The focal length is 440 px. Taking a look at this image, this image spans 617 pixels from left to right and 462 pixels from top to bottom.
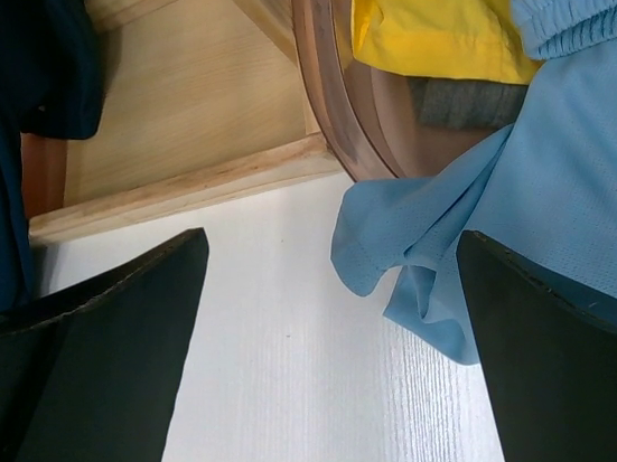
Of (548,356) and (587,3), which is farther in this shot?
(587,3)

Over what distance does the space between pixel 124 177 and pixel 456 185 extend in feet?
1.161

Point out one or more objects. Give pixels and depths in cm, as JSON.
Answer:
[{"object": "round basket", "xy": [325, 106], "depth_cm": 23.5}]

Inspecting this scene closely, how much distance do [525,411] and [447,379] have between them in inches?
8.57

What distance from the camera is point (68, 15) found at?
1.291 feet

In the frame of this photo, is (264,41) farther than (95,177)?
No

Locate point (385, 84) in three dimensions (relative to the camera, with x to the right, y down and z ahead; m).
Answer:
(0.054, -0.103, 0.288)

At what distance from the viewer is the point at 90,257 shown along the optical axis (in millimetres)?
451

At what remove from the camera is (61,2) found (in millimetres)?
384

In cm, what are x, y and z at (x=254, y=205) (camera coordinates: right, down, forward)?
(-4.7, -2.5, 37.7)

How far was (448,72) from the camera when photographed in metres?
0.239

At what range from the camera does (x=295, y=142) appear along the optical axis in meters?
0.303

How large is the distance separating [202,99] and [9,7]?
0.179 m

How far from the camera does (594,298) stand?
0.081 meters

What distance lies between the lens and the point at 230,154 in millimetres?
388

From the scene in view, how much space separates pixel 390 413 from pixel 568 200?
0.201 m

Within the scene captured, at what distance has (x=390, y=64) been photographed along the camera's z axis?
26.7 centimetres

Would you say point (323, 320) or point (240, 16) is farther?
point (240, 16)
